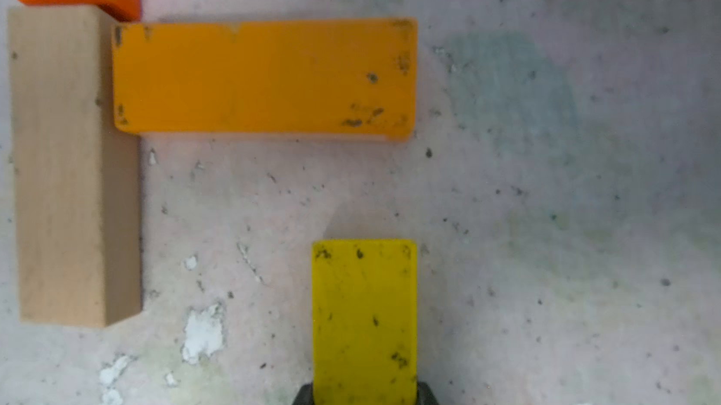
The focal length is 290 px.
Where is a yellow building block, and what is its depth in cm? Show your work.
Position in the image: (375, 339)
Edge pixels: (314, 359), (416, 359)
Apparent span = 416 - 314 = 102 px
Actual span ≈ 2.7 cm
Depth = focal length · actual span / apparent span = 290 · 2.7 / 102 = 7.7 cm
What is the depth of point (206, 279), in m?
0.102
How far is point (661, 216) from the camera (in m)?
0.087
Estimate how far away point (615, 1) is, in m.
0.084
